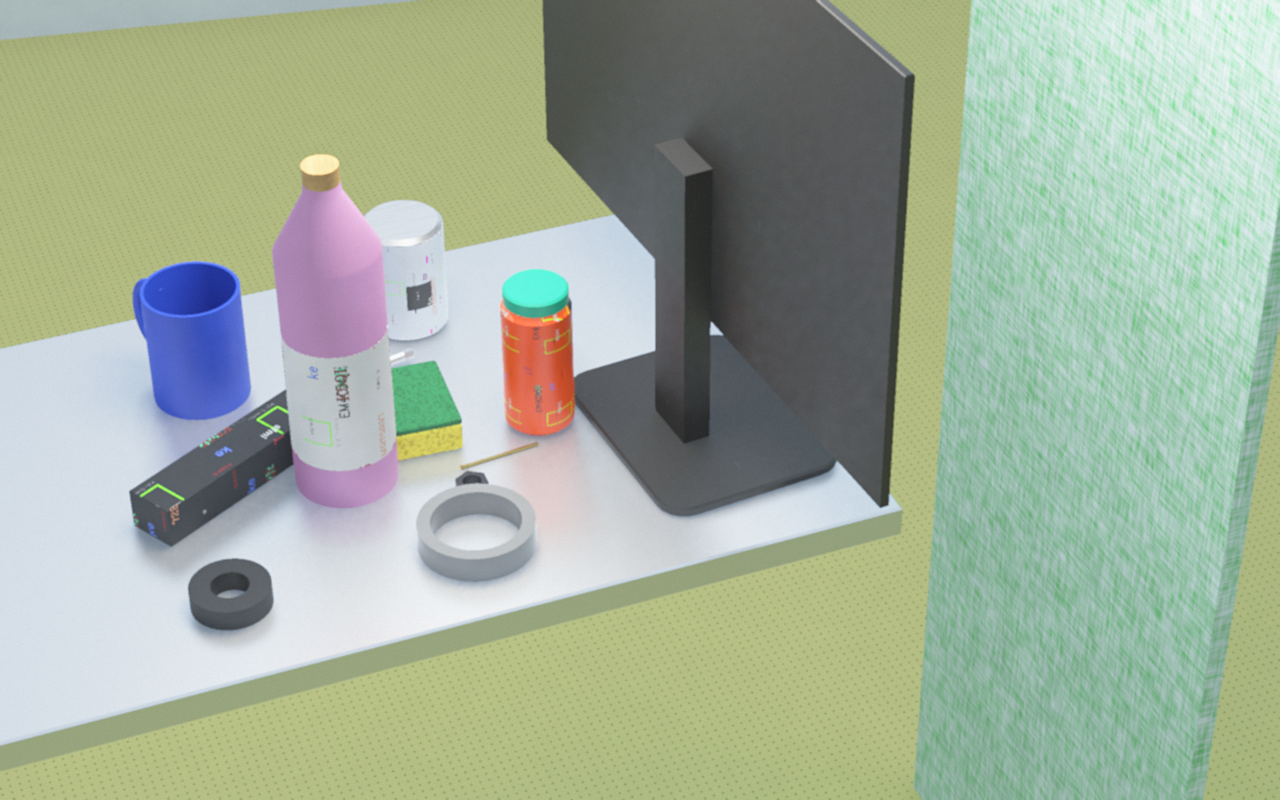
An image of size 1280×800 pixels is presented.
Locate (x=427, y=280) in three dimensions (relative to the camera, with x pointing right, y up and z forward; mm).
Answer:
(-191, 108, 2465)

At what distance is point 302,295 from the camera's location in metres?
2.179

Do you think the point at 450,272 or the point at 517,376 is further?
the point at 450,272

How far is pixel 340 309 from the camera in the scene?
7.170ft

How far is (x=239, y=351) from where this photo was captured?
2.393m

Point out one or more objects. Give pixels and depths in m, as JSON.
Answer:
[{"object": "box", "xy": [215, 474], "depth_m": 2.280}, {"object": "can", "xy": [412, 268], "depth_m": 2.450}]

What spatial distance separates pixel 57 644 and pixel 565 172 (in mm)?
2419

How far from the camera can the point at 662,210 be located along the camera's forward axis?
2.257 metres

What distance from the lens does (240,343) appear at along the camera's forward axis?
2392mm

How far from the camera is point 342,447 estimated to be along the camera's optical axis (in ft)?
7.433

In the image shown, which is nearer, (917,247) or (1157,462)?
(1157,462)

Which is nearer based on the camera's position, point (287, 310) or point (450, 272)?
point (287, 310)

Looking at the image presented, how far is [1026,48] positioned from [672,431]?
554 mm

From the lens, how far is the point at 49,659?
84.76 inches

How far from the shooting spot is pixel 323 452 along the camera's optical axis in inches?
89.39

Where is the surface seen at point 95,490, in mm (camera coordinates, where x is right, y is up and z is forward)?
(-463, -77, 2325)

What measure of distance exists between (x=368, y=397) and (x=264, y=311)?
328 millimetres

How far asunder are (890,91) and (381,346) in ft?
1.775
